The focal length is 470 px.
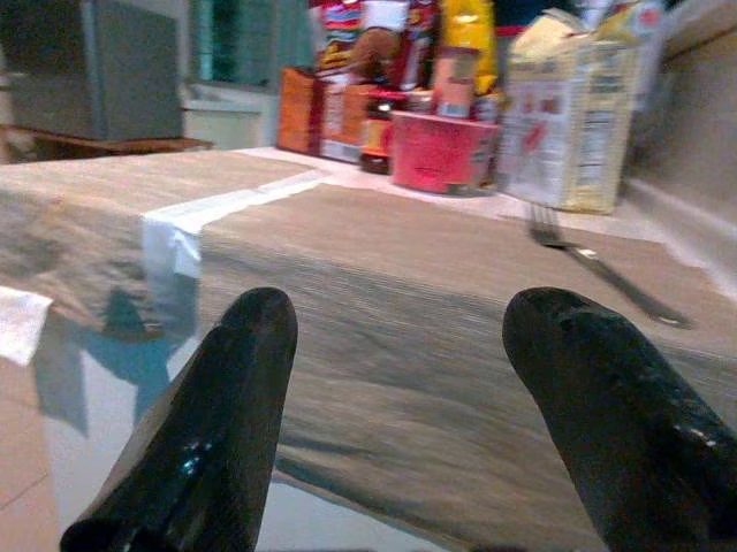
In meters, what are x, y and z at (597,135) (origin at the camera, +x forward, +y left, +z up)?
(0.508, -0.253, 0.151)

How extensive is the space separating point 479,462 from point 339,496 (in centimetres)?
11.1

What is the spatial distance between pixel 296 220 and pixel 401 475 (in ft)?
0.606

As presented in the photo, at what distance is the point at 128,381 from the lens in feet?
1.233

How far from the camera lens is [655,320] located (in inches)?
9.20

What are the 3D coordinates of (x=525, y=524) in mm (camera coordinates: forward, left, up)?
(275, -94, -151)

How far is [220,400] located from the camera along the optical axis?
0.205 feet

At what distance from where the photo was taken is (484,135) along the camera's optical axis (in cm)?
50.3

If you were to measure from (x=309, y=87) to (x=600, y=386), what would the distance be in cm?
67.8

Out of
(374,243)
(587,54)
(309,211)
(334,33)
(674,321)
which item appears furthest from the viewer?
(334,33)

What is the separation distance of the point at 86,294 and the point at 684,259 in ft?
1.471

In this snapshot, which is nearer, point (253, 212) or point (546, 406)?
point (546, 406)

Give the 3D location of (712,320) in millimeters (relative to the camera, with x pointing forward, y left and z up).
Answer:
(240, -179, -25)

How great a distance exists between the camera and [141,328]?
33.9 centimetres

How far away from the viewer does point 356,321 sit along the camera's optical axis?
0.267 meters

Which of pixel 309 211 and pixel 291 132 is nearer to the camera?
pixel 309 211

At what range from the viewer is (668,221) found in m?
0.464

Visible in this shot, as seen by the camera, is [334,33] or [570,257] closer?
[570,257]

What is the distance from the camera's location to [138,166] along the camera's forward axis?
0.431m

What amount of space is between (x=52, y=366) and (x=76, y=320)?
0.291ft

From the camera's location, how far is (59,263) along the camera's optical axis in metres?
0.332

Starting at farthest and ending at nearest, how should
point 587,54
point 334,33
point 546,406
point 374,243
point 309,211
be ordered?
point 334,33, point 587,54, point 309,211, point 374,243, point 546,406

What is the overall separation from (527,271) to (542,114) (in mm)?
319
